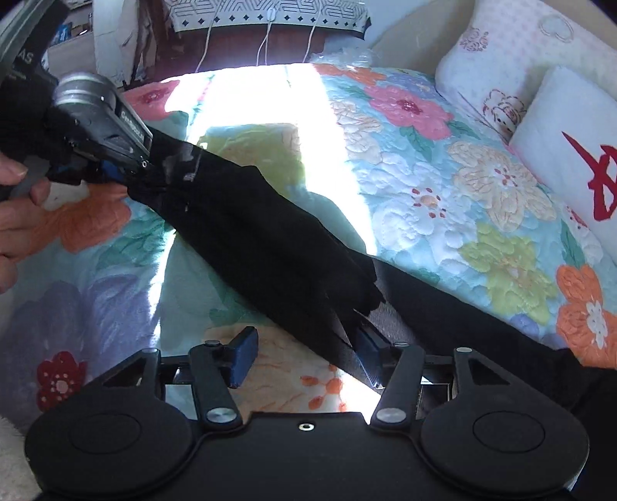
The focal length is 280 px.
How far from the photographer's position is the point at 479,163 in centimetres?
31.9

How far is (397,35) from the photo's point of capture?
0.627 metres

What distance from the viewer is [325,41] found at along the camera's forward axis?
32.37 inches

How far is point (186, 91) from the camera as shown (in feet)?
1.001

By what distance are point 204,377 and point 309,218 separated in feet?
0.495

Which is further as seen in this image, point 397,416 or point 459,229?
point 459,229

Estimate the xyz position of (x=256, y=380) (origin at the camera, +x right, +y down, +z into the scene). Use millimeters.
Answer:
(-26, 60, 145)

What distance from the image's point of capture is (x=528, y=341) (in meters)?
0.177

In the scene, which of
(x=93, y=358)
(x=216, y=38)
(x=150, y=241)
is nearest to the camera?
(x=93, y=358)

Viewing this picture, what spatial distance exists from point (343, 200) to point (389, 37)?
0.814 metres

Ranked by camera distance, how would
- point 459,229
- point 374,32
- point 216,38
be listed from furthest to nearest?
point 374,32 > point 216,38 > point 459,229

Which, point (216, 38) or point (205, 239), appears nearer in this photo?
point (205, 239)

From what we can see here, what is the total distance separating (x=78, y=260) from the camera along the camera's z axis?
0.163m

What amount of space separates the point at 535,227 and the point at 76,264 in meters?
0.458

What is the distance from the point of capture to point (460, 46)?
1.308ft

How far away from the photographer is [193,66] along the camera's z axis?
0.693 m

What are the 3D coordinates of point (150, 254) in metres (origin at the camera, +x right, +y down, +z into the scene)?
(-0.106, -0.010, 0.177)

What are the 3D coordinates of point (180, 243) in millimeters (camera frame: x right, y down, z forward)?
(-86, -17, 184)

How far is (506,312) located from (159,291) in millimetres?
265

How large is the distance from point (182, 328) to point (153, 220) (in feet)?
0.316

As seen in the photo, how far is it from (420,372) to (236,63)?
998 mm

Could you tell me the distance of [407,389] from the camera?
0.066 meters

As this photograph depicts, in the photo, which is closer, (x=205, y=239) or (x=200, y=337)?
(x=200, y=337)
